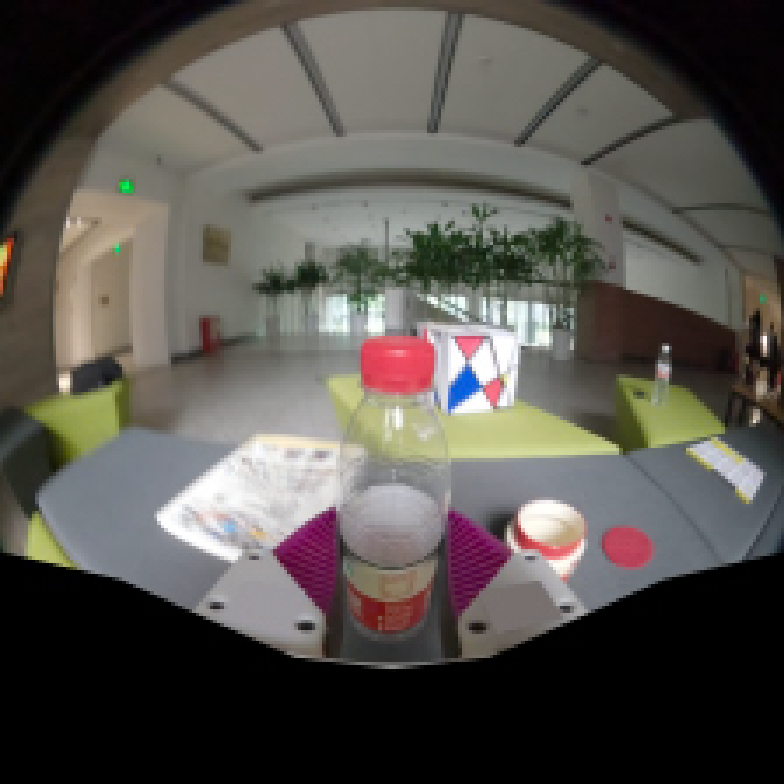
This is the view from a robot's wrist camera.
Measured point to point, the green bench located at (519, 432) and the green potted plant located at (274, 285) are 5955 millimeters apart.
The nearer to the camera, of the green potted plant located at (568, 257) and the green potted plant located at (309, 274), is the green potted plant located at (568, 257).
